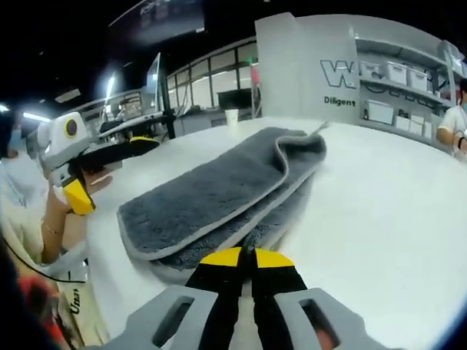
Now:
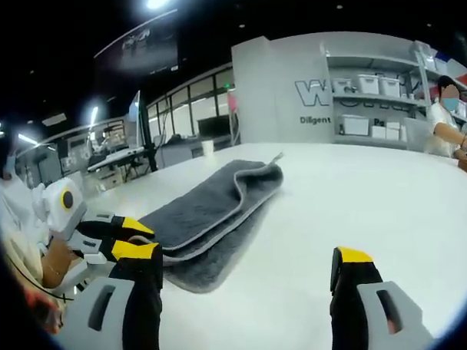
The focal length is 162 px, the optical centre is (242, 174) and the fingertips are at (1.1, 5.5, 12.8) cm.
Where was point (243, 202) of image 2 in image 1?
[288, 173]
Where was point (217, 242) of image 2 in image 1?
[259, 222]
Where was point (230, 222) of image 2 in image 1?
[273, 197]
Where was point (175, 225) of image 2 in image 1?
[202, 198]
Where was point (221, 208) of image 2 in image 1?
[261, 180]
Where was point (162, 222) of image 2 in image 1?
[185, 193]
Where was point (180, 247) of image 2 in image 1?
[213, 229]
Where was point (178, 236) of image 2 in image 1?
[207, 213]
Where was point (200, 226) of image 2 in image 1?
[235, 200]
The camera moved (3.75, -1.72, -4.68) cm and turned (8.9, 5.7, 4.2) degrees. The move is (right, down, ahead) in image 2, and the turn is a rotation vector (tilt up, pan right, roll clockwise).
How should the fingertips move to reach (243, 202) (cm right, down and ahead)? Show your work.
Same point in image 1: (288, 173)
Lens distortion: small
With the camera's turn undone = (288, 173) rotated by (-8.9, -5.7, -4.2) degrees = (272, 195)
Disparity in x = 272 − 243 = 29 px
Pixels from centre = 272 − 242 = 30 px
Depth = (focal length × move right − pixels from centre × move ahead) / disparity = (162 × 3.75 − 30 × (-4.68)) / 29 = (607.5 − (-140.4)) / 29 = 747.9 / 29 = 25.8 cm
Right of the camera = (x − centre x) × depth / focal length = (243 − 242) × 25.8 / 162 = 0.2 cm
Down from the camera = (y − centre y) × depth / focal length = (202 − 174) × 25.8 / 162 = 4.5 cm
Offset = (right, down, depth) − fingertips = (0.2, 4.5, 25.8) − (1.1, 5.5, 12.8) = (-0.9, -1.0, 13.0) cm
Would closing now pinch that exact spot? no
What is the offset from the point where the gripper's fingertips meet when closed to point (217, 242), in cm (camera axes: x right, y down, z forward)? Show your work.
Same point in image 1: (259, 222)
Lens distortion: small
With the camera's turn undone = (259, 222) rotated by (-8.9, -5.7, -4.2) degrees = (248, 250)
Disparity in x = 248 − 217 = 31 px
Pixels from centre = 248 − 242 = 6 px
Depth = (focal length × move right − pixels from centre × move ahead) / disparity = (162 × 3.75 − 6 × (-4.68)) / 31 = (607.5 − (-28.08)) / 31 = 635.58 / 31 = 20.5 cm
Right of the camera ≈ -3.4 cm
Down from the camera ≈ 9.2 cm
Offset = (right, down, depth) − fingertips = (-3.4, 9.2, 20.5) − (1.1, 5.5, 12.8) = (-4.5, 3.7, 7.7) cm
Would closing now pinch that exact spot? no
